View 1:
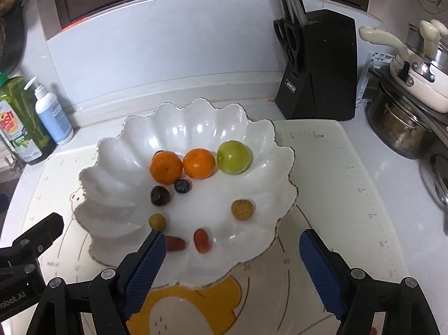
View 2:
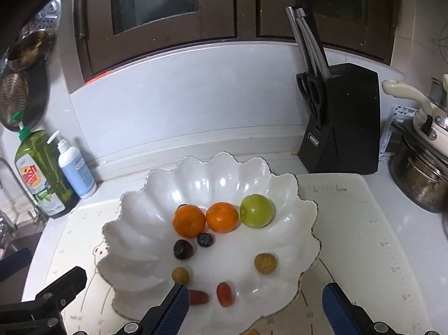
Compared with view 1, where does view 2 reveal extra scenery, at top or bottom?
Top
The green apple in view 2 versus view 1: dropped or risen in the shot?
Dropped
